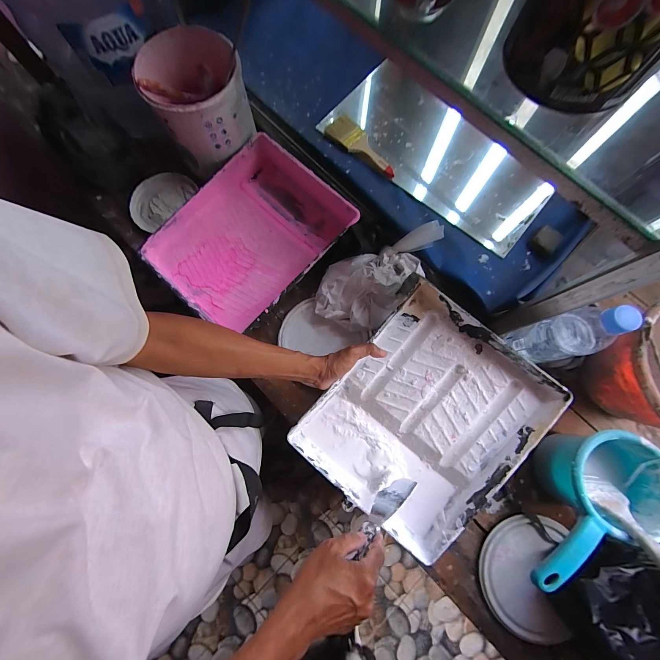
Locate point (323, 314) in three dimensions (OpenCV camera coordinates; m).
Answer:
(-0.013, -0.031, 0.564)

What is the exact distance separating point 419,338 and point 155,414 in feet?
1.267

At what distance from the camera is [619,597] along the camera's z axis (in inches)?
15.65

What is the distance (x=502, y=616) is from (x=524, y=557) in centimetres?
10.0

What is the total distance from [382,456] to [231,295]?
1.372ft

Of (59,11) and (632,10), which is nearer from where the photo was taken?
(632,10)

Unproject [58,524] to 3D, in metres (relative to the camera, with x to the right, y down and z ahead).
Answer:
(-0.163, 0.117, 0.175)

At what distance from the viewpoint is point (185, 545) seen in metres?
0.252

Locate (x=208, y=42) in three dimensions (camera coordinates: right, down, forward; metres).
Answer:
(-0.211, -0.499, 0.506)

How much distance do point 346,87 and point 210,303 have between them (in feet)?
2.039

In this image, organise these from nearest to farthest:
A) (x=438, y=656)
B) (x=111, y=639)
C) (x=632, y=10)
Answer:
1. (x=111, y=639)
2. (x=632, y=10)
3. (x=438, y=656)

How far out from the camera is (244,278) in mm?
599

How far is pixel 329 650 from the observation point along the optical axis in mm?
1059

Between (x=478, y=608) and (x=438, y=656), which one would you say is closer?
(x=478, y=608)

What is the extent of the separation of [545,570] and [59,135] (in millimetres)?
1057

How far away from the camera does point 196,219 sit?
60.2 centimetres

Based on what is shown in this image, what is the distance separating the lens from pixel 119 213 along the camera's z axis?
68.6 cm

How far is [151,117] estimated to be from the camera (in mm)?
594

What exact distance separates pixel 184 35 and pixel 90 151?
27.7 centimetres

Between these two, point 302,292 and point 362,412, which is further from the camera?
point 302,292

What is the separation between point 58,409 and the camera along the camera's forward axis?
20.7cm

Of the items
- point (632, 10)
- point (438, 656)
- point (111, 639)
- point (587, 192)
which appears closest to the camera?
point (111, 639)

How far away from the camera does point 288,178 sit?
635 millimetres
